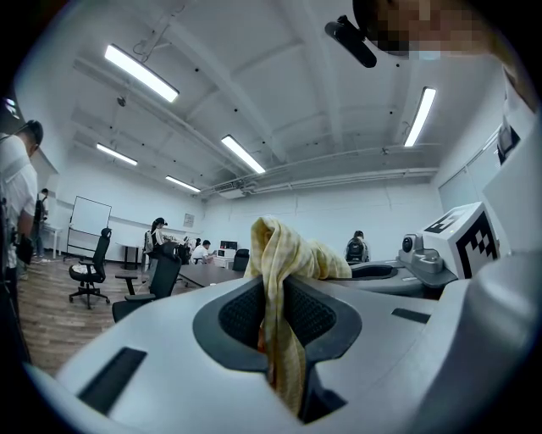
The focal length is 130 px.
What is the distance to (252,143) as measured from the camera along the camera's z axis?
10.740ft

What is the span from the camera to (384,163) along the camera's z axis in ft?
9.744

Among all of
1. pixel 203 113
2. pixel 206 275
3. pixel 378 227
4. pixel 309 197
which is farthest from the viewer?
pixel 309 197

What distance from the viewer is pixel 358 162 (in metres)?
3.373

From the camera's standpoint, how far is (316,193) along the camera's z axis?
3824mm

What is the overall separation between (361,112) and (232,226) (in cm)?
545.8

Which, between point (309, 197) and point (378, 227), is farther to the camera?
point (309, 197)

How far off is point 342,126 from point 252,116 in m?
2.191

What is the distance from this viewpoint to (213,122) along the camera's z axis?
8.282ft

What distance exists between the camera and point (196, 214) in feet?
18.980

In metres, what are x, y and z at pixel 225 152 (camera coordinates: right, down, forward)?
(-1.353, -1.866, 3.418)

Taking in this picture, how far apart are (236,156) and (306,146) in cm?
210.4

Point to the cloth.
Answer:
(284, 255)

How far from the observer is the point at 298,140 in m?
3.196

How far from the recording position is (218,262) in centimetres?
341.4

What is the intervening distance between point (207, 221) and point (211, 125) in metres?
4.408

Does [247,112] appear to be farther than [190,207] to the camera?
No

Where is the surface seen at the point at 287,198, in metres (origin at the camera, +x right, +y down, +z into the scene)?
(0.532, -0.560, 4.235)
